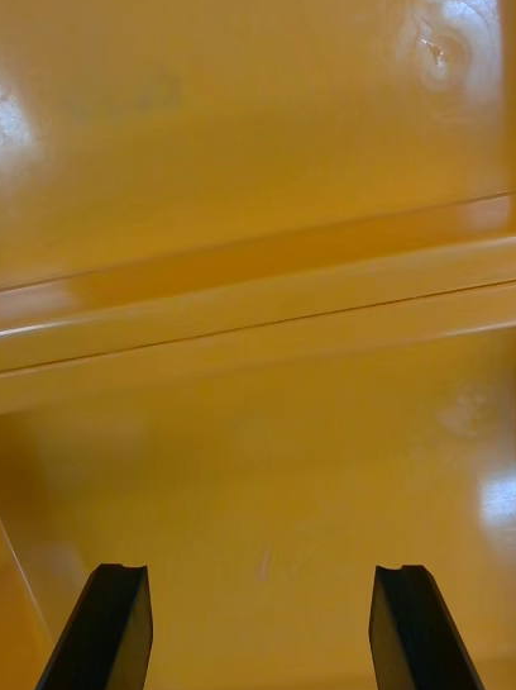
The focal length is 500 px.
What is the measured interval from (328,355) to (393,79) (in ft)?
0.386

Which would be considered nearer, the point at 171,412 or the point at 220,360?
the point at 220,360

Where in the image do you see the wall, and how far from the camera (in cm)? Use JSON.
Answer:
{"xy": [276, 301], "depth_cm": 16.1}

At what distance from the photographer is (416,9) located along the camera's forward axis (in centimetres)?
18.8

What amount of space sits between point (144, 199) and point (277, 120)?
6.5cm

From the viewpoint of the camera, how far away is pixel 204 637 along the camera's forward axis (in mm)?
294

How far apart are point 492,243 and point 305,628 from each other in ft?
0.800

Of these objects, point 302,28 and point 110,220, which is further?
point 110,220

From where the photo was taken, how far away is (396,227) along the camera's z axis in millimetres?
195

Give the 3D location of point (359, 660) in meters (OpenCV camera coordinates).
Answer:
(0.061, 0.188, 0.297)

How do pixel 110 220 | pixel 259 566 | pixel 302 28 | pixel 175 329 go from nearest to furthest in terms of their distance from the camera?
pixel 175 329 → pixel 302 28 → pixel 110 220 → pixel 259 566

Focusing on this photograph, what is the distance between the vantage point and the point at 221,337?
16.5cm

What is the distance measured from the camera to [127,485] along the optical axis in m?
0.260

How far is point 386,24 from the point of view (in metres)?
0.190

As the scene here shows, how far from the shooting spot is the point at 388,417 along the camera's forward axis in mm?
245

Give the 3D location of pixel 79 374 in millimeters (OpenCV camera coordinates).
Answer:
(-61, 10, 171)

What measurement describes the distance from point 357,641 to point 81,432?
201 millimetres

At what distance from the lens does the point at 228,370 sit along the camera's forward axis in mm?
170
